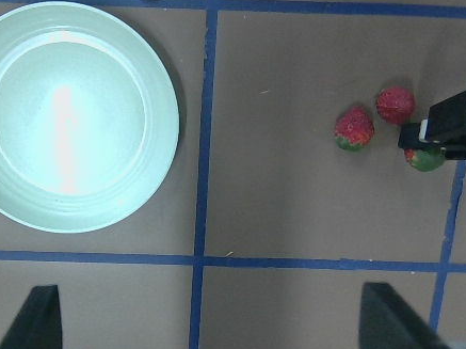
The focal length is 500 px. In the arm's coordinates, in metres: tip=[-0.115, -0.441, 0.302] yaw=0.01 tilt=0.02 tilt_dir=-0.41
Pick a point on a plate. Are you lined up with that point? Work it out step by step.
Plate: pixel (64, 117)
Where the gripper would land: (187, 144)
Error right in the picture ≈ -0.108 m
Error up in the picture ≈ 0.028 m
Picture right, in the arm's axes = (cos(yaw), sin(yaw)) = (cos(0.01), sin(0.01)) = (1.000, 0.010)
Picture up, in the arm's axes = (-sin(yaw), cos(yaw)) = (-0.010, 1.000)
Move = error right * picture right + error up * picture up = -0.108 * (1.000, 0.010) + 0.028 * (-0.010, 1.000) = (-0.108, 0.027) m
Target = tip + move = (-0.115, -0.441) + (-0.108, 0.027) = (-0.223, -0.414) m
Length of the move = sqrt((-0.108)^2 + 0.027^2) = 0.111 m
Lined up (within 0.02 m)? 0.111 >= 0.02, so no
